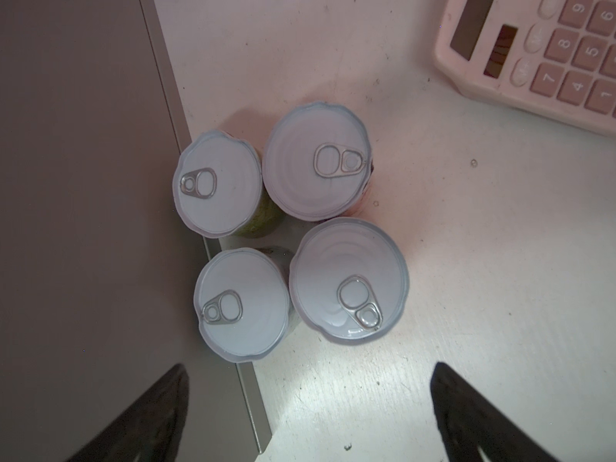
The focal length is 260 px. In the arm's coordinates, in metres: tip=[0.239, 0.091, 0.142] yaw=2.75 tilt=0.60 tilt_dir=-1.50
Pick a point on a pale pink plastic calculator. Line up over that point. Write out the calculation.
Pale pink plastic calculator: at (574, 60)
Spot straight below the gripper: (336, 323)
Gap right in the image: about 0.151 m
Gap up in the image: about 0.156 m
Image right, in the arm's axes = (cos(yaw), sin(yaw)) = (cos(2.75), sin(2.75)) = (-0.924, 0.382)
Image up, in the arm's axes = (-sin(yaw), cos(yaw)) = (-0.382, -0.924)
Move = gap right * image right + gap up * image up = 0.151 * (-0.924, 0.382) + 0.156 * (-0.382, -0.924) = (-0.199, -0.086) m
Target = tip + move = (0.239, 0.091) + (-0.199, -0.086) = (0.040, 0.005) m
Distance to move = sqrt((-0.199)^2 + (-0.086)^2) = 0.217 m
Lined up already (within 0.02 m)? 0.217 >= 0.02, so no
